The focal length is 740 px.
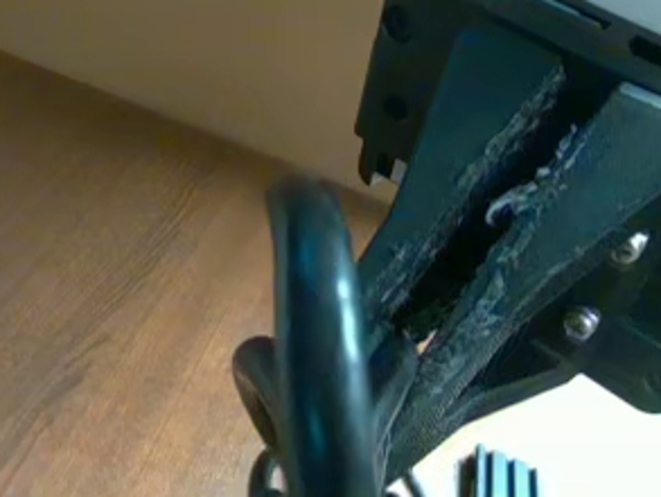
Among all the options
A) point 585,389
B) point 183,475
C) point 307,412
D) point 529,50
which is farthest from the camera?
point 585,389

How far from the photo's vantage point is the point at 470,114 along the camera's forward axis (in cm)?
13.0

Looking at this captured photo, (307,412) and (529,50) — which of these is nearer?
(307,412)

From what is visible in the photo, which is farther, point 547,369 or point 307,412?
point 547,369

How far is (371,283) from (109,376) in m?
0.502

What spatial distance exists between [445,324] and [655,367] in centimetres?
6.6

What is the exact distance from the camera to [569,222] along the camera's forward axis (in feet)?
0.388

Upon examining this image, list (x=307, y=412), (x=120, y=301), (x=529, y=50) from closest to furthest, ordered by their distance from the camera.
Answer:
(x=307, y=412)
(x=529, y=50)
(x=120, y=301)

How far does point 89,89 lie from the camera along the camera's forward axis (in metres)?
0.903

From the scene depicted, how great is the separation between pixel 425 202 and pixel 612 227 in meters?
0.031

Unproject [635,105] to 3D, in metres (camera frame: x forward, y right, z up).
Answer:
(0.126, 0.052, 0.025)

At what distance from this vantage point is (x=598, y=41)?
0.137 meters

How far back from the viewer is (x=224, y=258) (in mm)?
734

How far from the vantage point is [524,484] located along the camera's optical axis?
1.979 feet

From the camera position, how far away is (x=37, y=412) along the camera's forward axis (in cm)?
52.8

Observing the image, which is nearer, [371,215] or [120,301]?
[120,301]

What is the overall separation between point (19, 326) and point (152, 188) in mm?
245

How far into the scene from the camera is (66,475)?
19.59 inches

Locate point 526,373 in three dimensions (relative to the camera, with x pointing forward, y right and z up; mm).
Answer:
(147, 40, -25)

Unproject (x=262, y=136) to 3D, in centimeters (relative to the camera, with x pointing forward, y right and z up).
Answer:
(90.7, -8.2, 13.6)

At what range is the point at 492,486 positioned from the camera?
1.941 ft

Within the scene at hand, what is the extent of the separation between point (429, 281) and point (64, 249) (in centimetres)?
60.4

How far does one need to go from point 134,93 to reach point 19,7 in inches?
6.45
